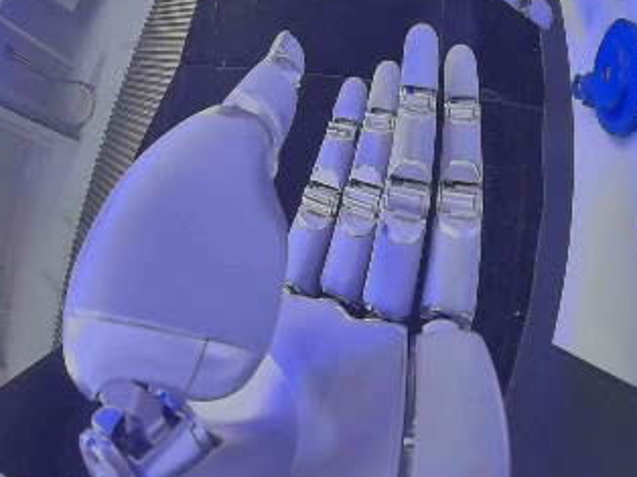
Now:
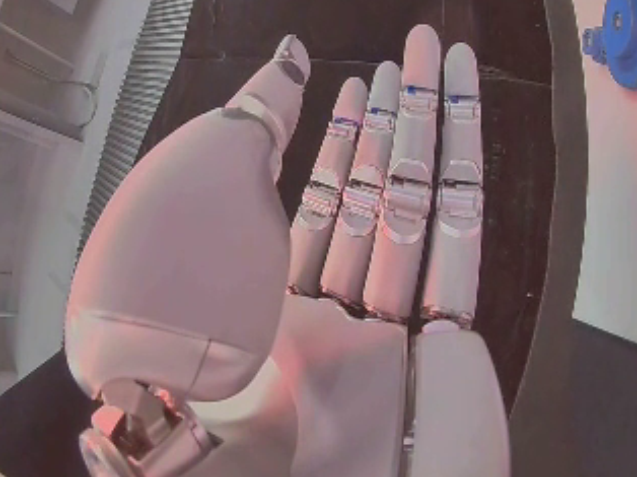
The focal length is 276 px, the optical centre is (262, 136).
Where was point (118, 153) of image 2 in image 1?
[116, 155]
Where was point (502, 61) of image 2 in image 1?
[497, 83]
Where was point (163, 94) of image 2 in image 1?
[162, 98]
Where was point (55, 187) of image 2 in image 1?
[51, 185]
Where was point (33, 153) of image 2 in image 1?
[30, 149]
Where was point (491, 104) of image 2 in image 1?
[486, 125]
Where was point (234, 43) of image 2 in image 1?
[234, 52]
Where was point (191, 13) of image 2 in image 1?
[193, 19]
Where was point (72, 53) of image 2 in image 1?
[71, 52]
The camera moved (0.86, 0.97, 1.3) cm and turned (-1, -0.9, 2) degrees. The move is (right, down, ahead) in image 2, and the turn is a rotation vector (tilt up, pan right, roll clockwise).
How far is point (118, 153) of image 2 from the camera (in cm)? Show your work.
In image 1: (116, 155)
Lens distortion: too large to triangulate
Depth by eye: about 139.1 cm
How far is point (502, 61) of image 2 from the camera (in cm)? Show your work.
In image 1: (497, 83)
Lens distortion: too large to triangulate
Depth by eye: about 52.7 cm
